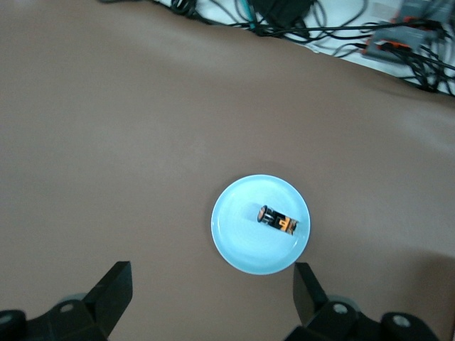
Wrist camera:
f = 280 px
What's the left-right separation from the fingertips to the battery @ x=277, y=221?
Right 4 in

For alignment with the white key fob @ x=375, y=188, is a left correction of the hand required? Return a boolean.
Not in frame

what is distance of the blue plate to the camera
21 in

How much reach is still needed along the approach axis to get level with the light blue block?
No light blue block visible

